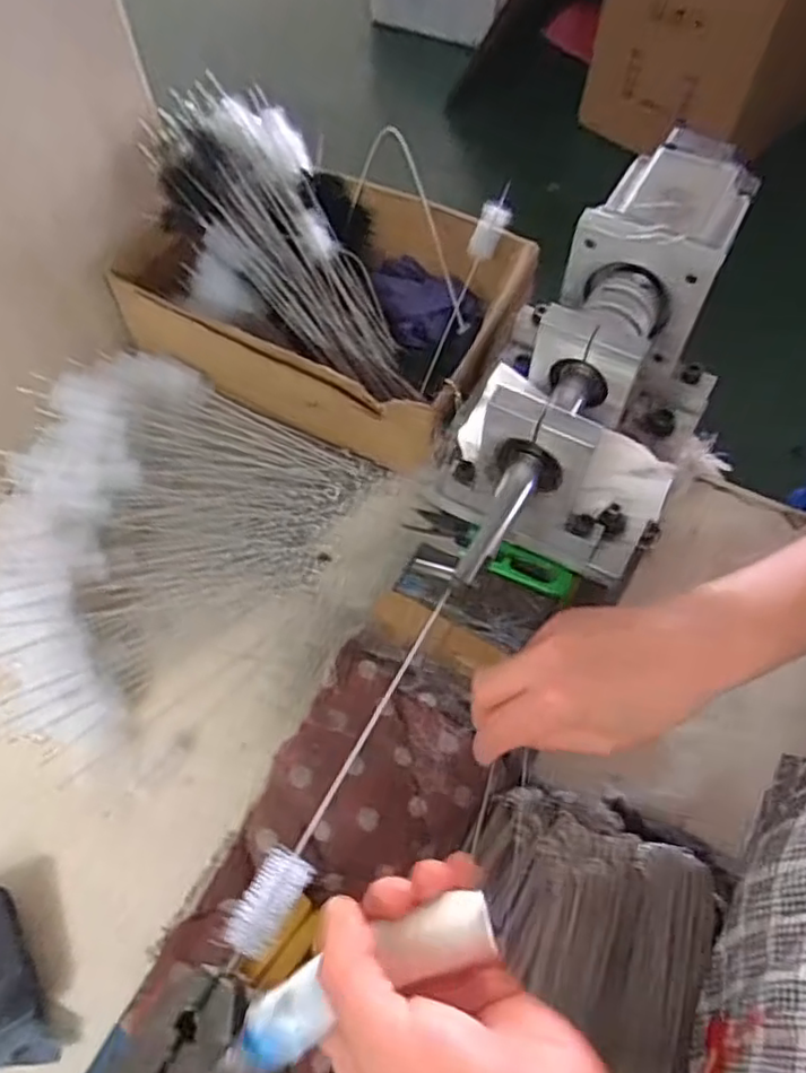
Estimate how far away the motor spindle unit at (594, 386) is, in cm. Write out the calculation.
Edge pixels: (674, 131), (479, 570)
Real size ≈ 29.5 cm
Size in the image = sqrt((674 - 479)^2 + (570 - 131)^2) = 480 px
Focal length ≈ 740 px
Distance = focal length * real size / size in the image = 740 * 29.5 / 480 = 45.5 cm
